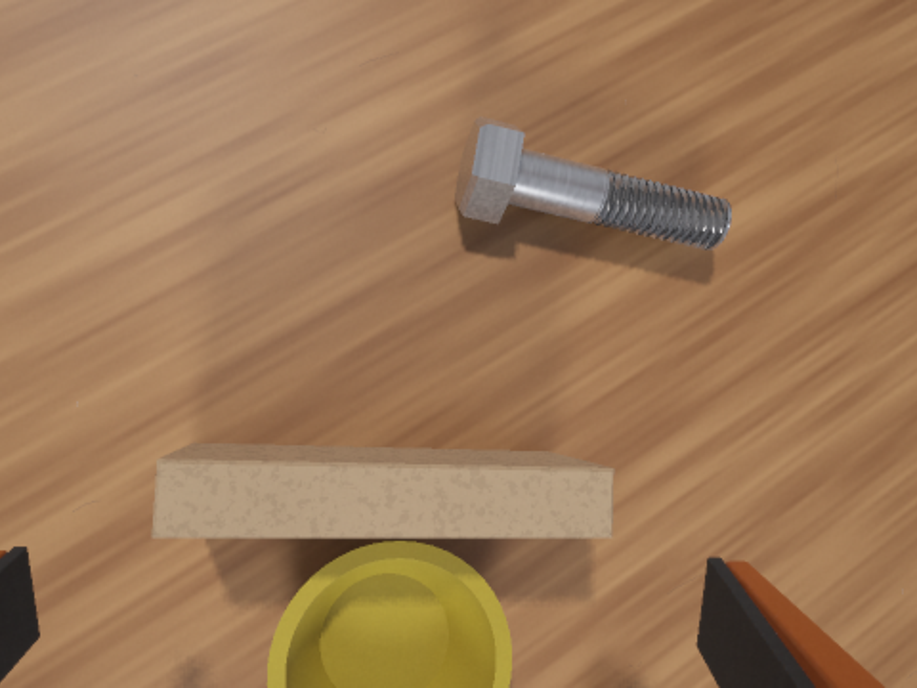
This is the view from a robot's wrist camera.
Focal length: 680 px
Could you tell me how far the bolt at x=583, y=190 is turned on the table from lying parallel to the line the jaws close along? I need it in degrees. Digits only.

9

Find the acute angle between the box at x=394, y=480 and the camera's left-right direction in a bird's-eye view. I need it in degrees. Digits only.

2

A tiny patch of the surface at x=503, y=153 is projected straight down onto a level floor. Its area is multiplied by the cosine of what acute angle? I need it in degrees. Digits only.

0

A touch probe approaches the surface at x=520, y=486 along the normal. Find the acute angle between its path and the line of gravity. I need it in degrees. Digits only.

0

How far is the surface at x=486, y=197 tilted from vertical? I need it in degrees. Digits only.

30

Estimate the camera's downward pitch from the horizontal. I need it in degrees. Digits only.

77

